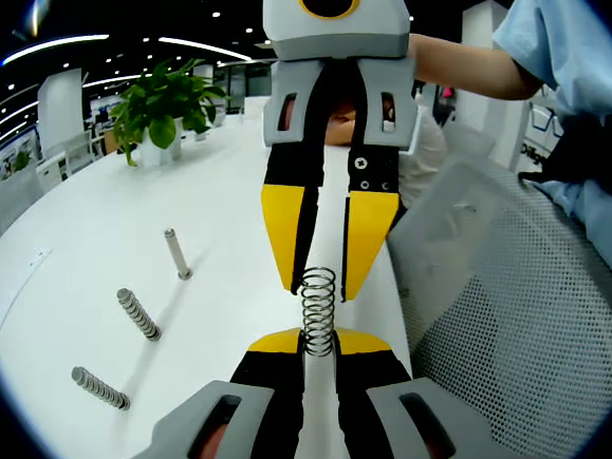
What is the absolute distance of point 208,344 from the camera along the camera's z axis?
161 mm

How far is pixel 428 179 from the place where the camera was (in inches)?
30.29

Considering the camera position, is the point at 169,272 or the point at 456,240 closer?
the point at 456,240

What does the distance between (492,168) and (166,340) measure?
1.199 ft

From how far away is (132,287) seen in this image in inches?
7.70

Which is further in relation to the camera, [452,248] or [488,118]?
[488,118]

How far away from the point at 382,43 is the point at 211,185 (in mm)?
414

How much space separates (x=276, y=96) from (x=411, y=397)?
0.487 ft

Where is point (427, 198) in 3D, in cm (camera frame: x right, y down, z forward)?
(15.5, -3.9, 25.4)

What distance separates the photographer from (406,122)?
8.9 centimetres

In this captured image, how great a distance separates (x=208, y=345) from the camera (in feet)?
0.525

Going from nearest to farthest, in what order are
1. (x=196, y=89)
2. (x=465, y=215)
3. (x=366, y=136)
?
(x=366, y=136) → (x=465, y=215) → (x=196, y=89)

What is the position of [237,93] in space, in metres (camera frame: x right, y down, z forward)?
(-1.860, -3.607, 4.969)

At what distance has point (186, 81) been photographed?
0.409 m

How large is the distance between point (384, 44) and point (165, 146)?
563mm

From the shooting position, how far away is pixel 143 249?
0.250 metres

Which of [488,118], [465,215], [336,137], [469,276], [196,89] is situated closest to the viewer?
[469,276]

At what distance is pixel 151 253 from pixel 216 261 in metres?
0.099

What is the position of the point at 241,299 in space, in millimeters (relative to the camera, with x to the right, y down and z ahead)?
(-63, 68, 206)

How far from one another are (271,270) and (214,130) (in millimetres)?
1038

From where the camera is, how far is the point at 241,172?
48.3cm

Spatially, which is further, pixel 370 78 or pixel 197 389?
pixel 197 389

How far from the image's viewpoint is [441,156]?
72.5 centimetres
